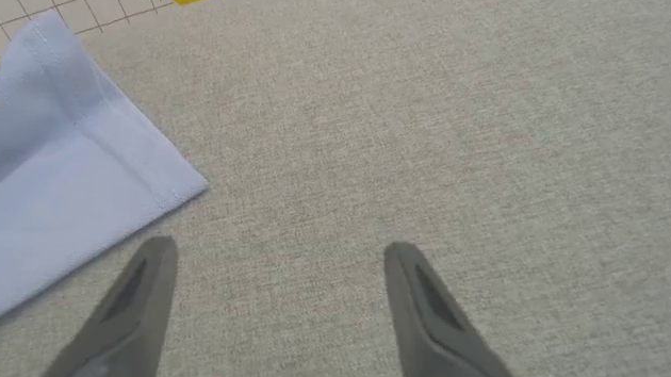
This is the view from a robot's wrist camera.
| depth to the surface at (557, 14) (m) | 0.25 |
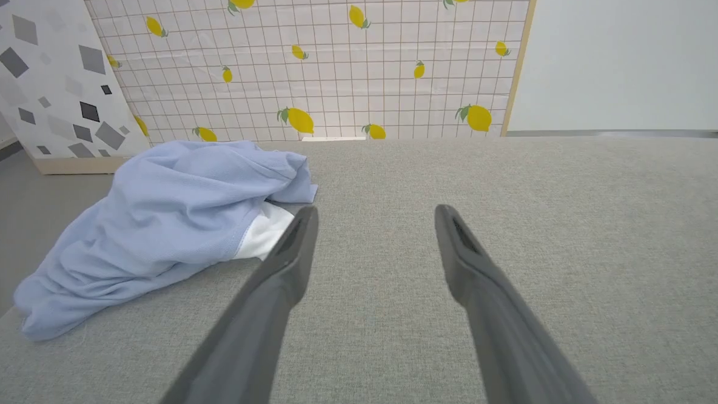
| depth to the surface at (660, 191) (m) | 0.33 |
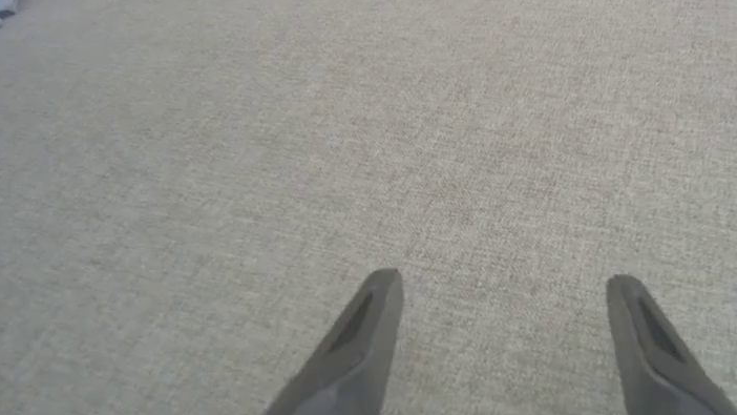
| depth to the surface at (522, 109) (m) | 0.17 |
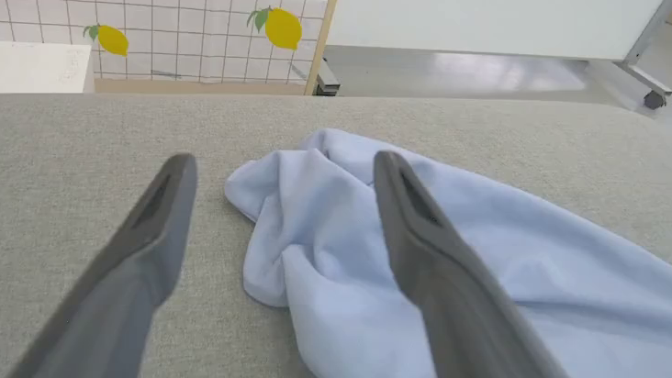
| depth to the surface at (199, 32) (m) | 0.82 |
